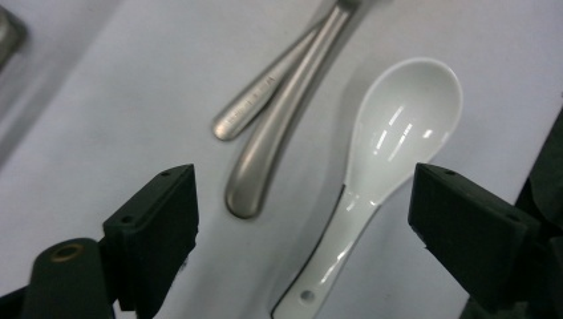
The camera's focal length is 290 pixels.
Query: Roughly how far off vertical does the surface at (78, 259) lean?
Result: 26°.
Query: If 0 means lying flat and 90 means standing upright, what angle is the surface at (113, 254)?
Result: 28°.
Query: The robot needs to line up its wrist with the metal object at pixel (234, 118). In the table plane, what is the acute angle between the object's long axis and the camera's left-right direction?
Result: 48°.
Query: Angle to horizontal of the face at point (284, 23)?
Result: 0°.
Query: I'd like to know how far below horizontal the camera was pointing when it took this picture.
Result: 83°.
